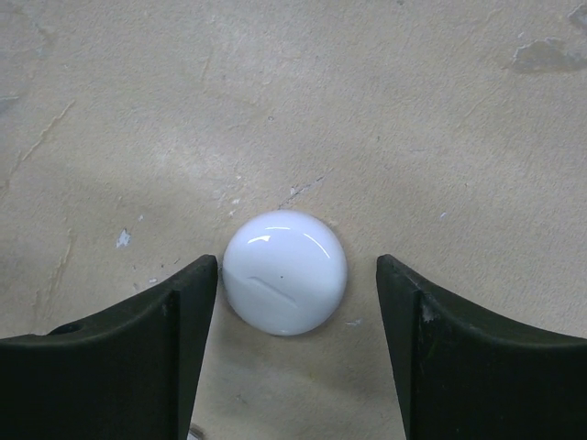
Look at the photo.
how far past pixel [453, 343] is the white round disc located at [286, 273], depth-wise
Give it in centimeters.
about 6.1 cm
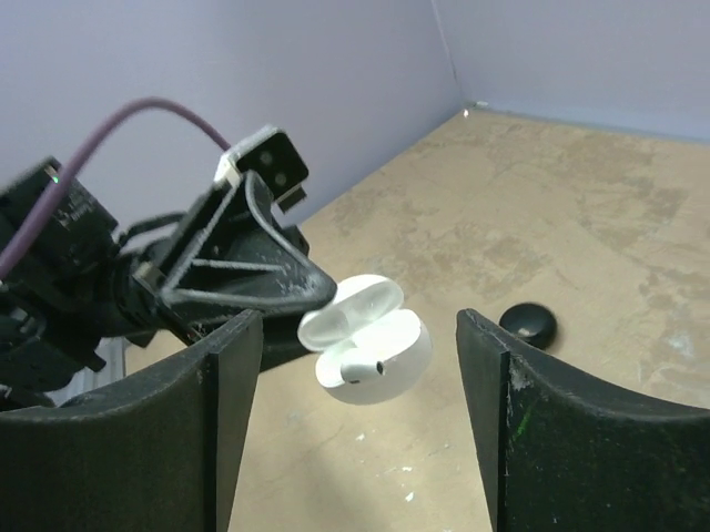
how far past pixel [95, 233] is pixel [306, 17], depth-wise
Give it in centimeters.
about 39.9 cm
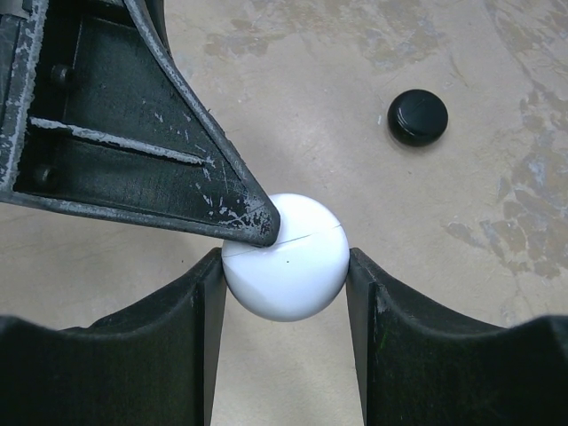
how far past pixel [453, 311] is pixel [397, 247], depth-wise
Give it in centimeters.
about 19.3 cm
